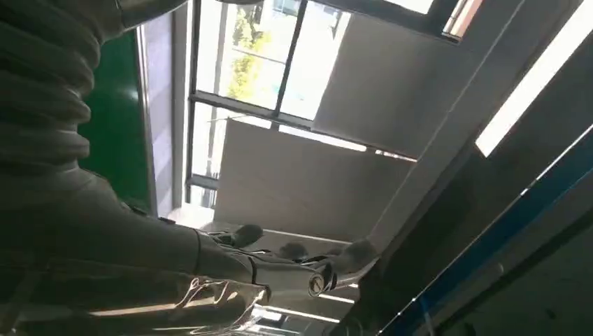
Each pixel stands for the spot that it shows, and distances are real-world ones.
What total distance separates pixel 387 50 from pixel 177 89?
1.496 m

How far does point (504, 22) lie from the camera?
176.4 cm

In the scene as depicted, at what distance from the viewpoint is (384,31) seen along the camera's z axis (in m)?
1.908

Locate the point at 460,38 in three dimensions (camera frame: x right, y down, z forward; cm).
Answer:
(100.5, -81.2, 184.4)

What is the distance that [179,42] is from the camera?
2078 millimetres

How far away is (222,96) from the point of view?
2.408 m

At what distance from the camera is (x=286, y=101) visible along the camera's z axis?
233.8 cm

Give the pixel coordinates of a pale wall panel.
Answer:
(308, 182)

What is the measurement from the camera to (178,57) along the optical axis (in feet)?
6.946

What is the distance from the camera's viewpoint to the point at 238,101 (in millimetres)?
2401

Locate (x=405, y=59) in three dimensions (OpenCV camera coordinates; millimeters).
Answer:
(706, -719, 1963)

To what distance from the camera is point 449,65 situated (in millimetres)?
1926
